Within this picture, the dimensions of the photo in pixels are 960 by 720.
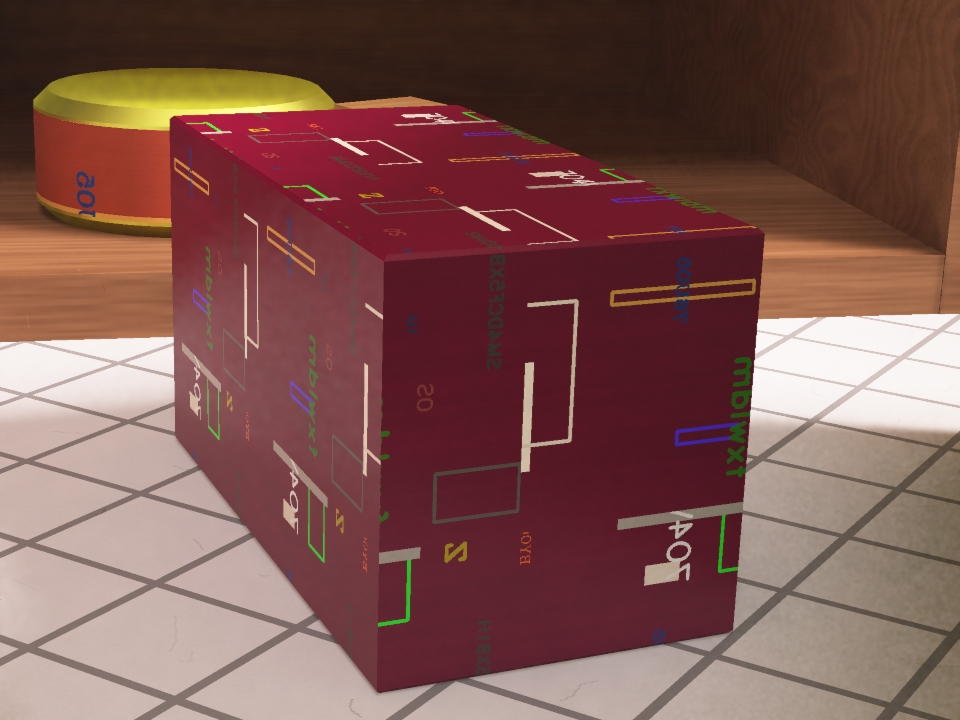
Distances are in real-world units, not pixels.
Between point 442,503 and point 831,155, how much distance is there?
0.332 m

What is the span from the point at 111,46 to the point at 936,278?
1.158 feet

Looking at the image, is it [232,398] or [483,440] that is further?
[232,398]

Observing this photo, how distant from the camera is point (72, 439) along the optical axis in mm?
385

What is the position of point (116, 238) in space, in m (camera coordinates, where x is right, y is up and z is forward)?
(-0.098, 0.033, 0.487)

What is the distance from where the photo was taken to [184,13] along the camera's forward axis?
707 millimetres

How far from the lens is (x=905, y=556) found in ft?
1.110

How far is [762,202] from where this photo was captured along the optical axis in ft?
1.832

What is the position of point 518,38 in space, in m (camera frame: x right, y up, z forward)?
(0.016, 0.131, 0.739)

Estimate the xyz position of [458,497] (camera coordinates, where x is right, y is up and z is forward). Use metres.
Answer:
(-0.003, -0.021, 0.275)

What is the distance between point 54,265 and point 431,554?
214 millimetres

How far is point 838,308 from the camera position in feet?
1.631

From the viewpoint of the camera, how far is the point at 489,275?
266mm

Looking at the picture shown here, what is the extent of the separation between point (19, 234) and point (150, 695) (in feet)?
0.784

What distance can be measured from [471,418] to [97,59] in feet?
1.560

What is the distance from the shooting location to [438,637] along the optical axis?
0.919ft

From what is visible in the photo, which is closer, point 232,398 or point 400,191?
point 400,191

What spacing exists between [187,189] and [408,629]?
0.119 m

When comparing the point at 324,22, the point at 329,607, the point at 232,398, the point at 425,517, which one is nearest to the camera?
the point at 425,517

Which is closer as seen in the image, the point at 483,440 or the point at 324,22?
the point at 483,440

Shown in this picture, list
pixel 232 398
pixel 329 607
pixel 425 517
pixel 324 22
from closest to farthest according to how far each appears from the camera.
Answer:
pixel 425 517 < pixel 329 607 < pixel 232 398 < pixel 324 22

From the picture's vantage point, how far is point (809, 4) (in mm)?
585

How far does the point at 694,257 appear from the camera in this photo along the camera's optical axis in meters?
0.279
